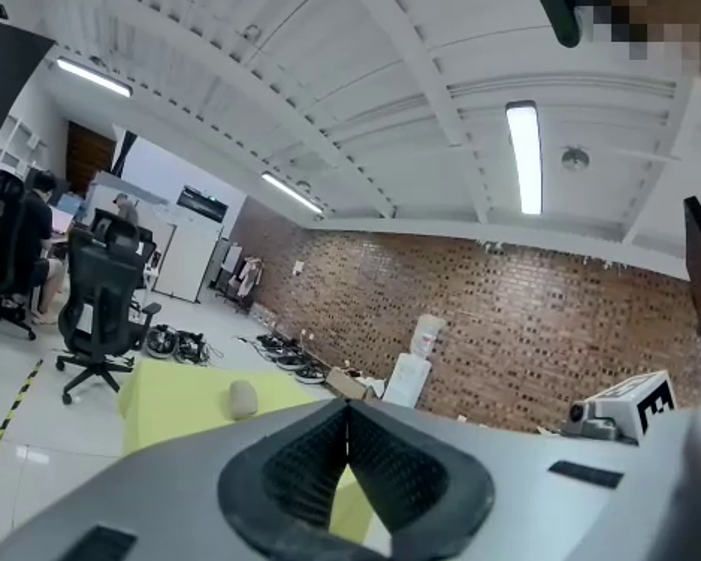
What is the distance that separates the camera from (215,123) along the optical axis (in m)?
2.631

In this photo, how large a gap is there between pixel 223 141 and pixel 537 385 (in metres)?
5.145

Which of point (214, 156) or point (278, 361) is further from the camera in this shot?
point (214, 156)

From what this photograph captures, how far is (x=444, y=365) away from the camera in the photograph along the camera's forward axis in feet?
7.861

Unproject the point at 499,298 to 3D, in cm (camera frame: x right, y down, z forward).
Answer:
(166.4, 18.9, 225.2)

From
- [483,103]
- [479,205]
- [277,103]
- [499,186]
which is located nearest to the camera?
[483,103]

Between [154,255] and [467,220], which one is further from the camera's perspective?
[467,220]

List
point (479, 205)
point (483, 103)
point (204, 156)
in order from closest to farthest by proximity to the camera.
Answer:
point (483, 103) → point (479, 205) → point (204, 156)

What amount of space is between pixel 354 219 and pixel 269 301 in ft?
8.749

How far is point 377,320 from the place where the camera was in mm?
3153

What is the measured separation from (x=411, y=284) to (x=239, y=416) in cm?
276.0

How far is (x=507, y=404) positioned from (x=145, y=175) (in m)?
9.095

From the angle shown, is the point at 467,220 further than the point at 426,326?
Yes

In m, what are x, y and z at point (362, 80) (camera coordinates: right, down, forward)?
(0.113, -1.683, 1.538)

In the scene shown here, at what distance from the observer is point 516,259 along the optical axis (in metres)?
2.255

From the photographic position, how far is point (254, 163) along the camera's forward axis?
3.400 meters

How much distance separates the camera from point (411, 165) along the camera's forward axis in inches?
96.90

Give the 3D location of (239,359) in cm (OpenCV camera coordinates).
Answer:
(-137.1, 98.2, 251.6)

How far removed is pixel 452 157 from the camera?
82.18 inches

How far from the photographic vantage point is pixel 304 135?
227.6cm

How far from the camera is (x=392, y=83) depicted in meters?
1.485

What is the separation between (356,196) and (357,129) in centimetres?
160.4

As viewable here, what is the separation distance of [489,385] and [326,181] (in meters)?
3.664
